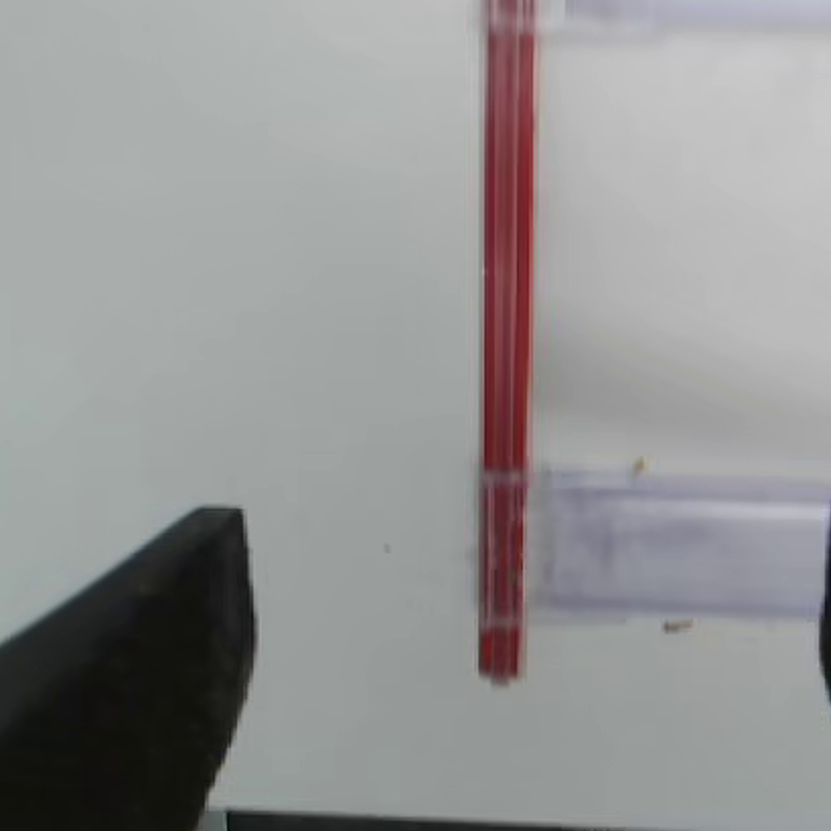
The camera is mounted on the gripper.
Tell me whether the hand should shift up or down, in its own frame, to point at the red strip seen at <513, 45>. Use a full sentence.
In the gripper's own frame, the vertical direction toward the red strip seen at <513, 45> is up.
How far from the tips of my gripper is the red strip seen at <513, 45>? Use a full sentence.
The Euclidean distance from the gripper fingertips to the red strip seen at <513, 45> is 12.7cm.
